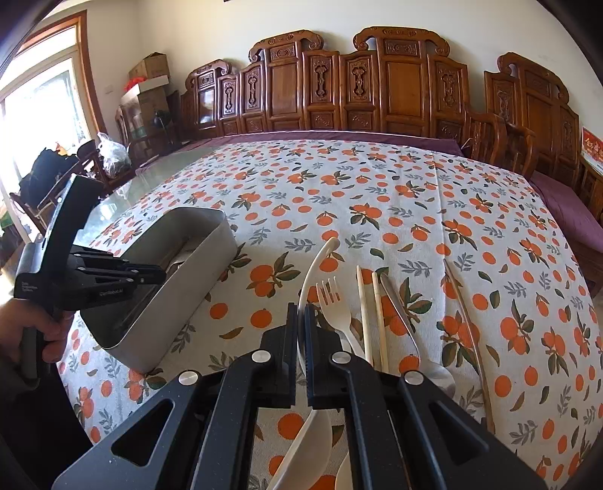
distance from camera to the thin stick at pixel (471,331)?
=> Approx. 164 mm.
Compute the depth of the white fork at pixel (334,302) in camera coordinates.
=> Approx. 216 mm.
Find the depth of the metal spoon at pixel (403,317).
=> Approx. 192 mm.
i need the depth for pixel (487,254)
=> Approx. 226 mm.
